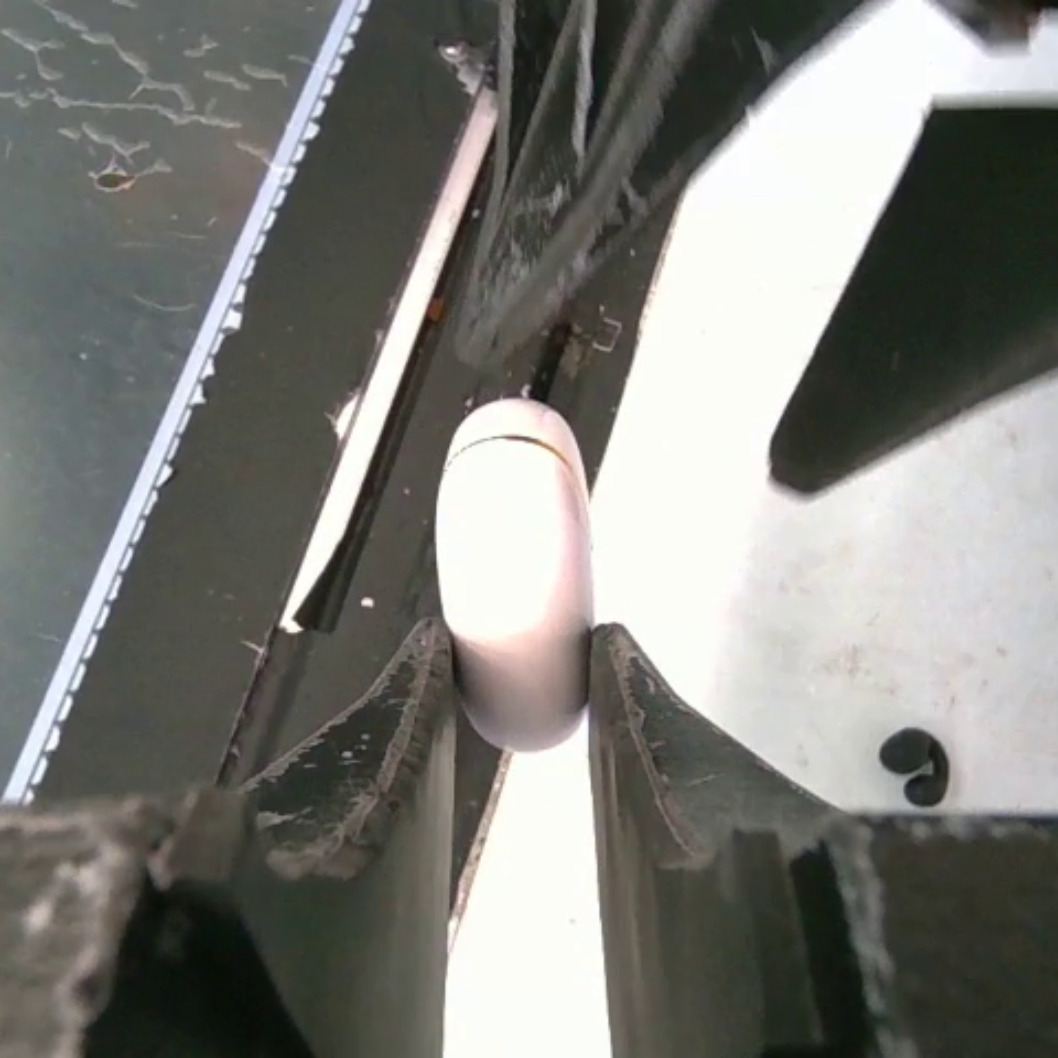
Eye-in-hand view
Length of the white earbud seen at (510, 497) (longest side)?
Answer: about 2.1 inches
Set the gripper width for the white earbud seen at (510, 497): how wide is it?
Answer: about 0.9 inches
Could you estimate how far the white earbud seen at (510, 497) is from the camera?
Answer: about 5.2 inches
